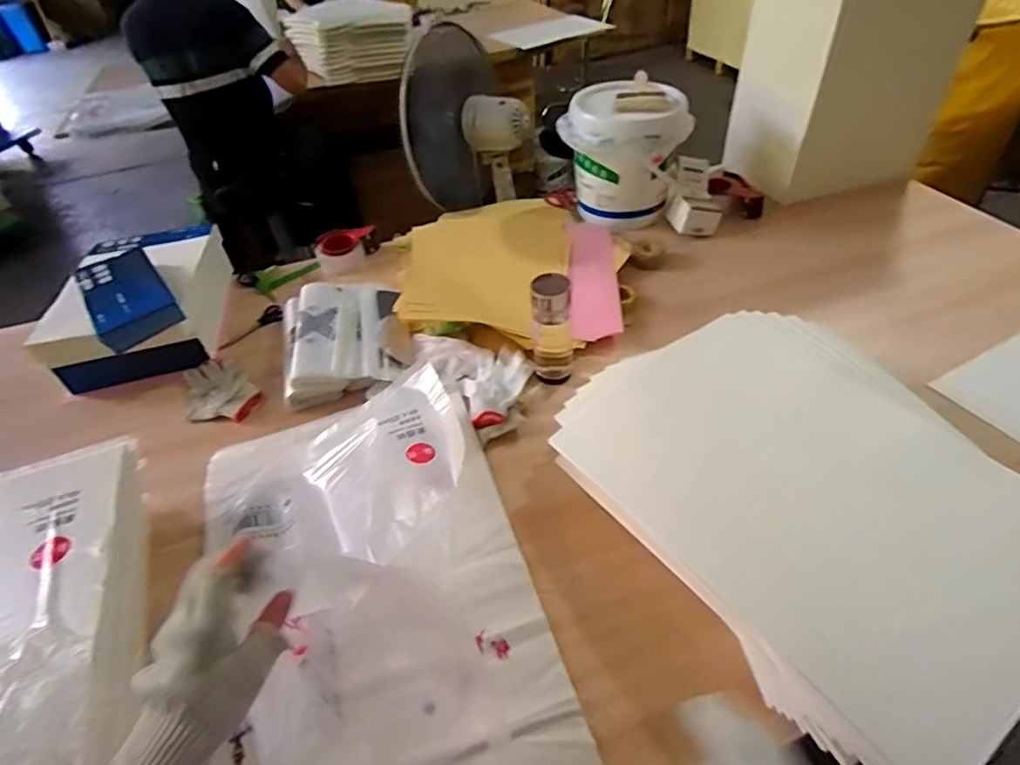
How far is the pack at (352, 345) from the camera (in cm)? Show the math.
Edge pixels: (316, 282), (316, 405)
Real size ~ 23.0 cm
Size in pixels = 405 - 282 = 123 px
Focal length ~ 550 px
Depth = focal length * real size / size in pixels = 550 * 23.0 / 123 = 102.8 cm
